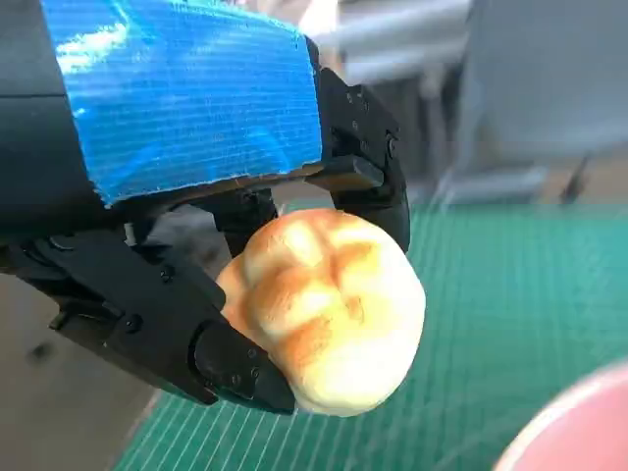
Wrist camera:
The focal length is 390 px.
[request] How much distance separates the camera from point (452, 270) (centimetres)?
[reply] About 28.6 cm.
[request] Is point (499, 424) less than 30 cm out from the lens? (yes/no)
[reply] Yes.
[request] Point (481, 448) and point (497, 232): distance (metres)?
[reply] It comes to 0.171 m.
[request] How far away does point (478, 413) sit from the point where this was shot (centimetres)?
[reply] Somewhere near 20.4 cm.
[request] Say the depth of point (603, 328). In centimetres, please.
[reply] It's 22.2 cm away.
